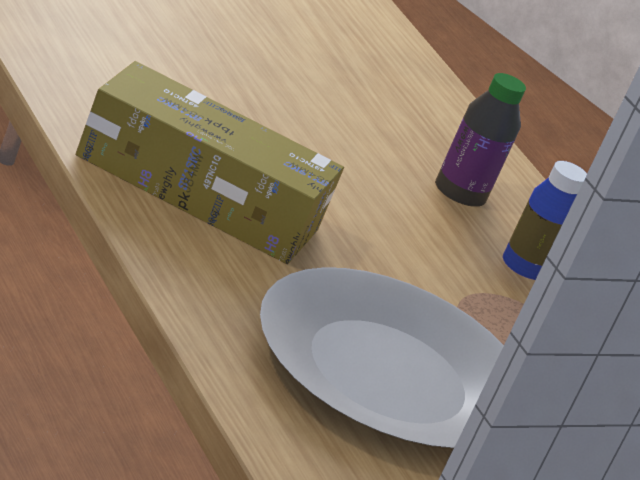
The box seen at (209, 161) — depth? Roughly is fine.

1.8 metres.

depth of the plate seen at (380, 350)
Roughly is fine.

1.7 metres.

how far away is the bottle seen at (482, 142) from the camera in this shot
Roughly is fine.

1.9 metres.

What's the z-distance of pixel (242, 135) from the camera? Roughly is fine.

1.8 metres.

Range to pixel (340, 307)? Roughly is fine.

1.7 metres.

Roughly how far is pixel (14, 37) from pixel (340, 307) in the actual scene? Roughly is fine.

0.4 metres.

For this image, determine the depth of pixel (14, 37). Roughly is fine.

1.9 metres.

